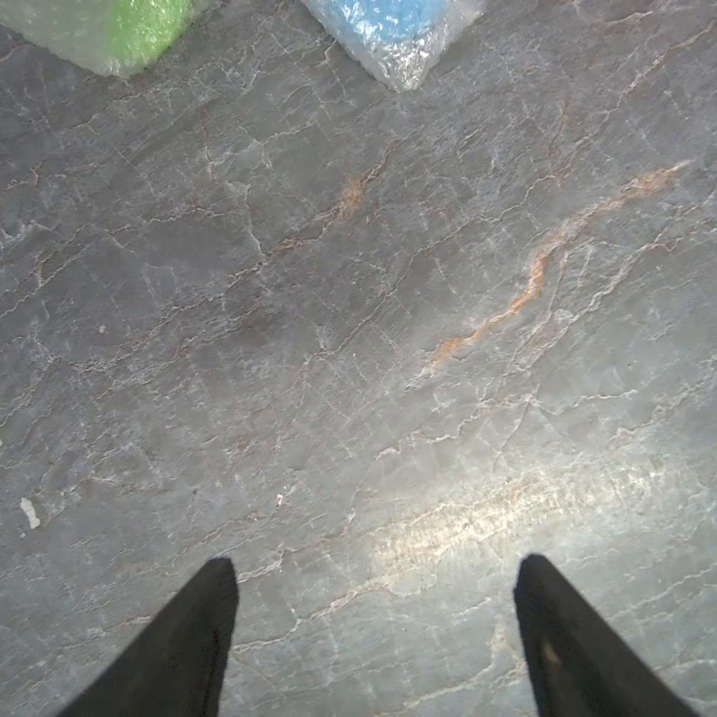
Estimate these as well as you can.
How should I move — left/right, up/down — so the gripper aims at the bubble wrap at (395, 36)? (in centimetres) -> Before approaching the bubble wrap at (395, 36), the arm must first move 1.5 centimetres right and 13.2 centimetres up.
What's the forward offset of the bubble wrap at (395, 36) from the fingertips along the tool axis? (in centimetres) -> The fingertips would draw level with the bubble wrap at (395, 36) after a forward move of 19.6 centimetres.
